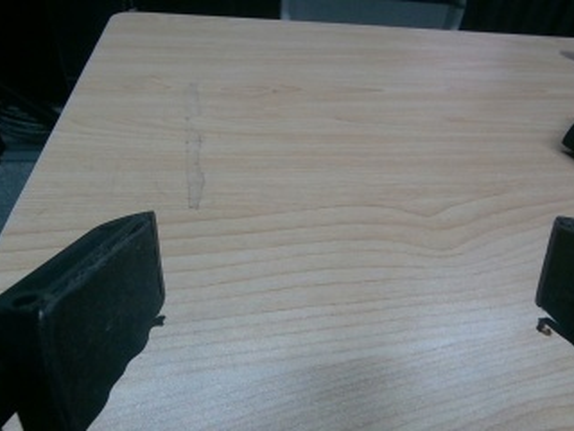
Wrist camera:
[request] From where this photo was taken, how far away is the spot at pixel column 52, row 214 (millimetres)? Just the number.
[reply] 189
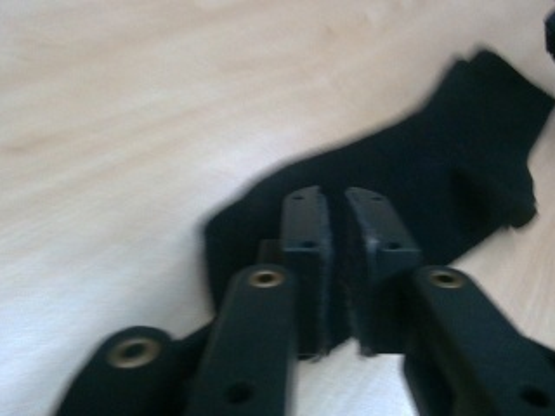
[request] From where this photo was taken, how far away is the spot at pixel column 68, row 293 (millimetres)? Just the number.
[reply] 145
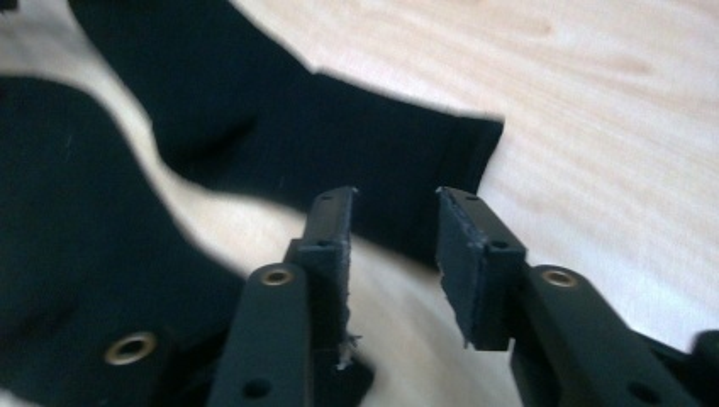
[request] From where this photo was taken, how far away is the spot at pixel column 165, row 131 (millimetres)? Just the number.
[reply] 179
